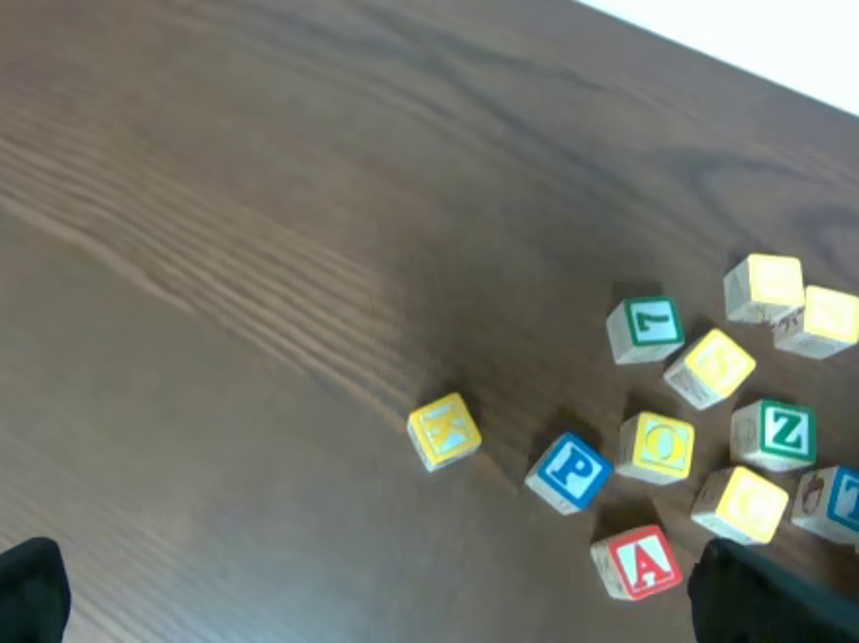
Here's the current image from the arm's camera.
Is the yellow-faced cube located at 445,436 less than 45 cm from the gripper's fingertips?
=> yes
How far would the fingers have to move in a straight line to touch the block located at 715,364, in cm? Tell me briefly.
=> approx 31.8 cm
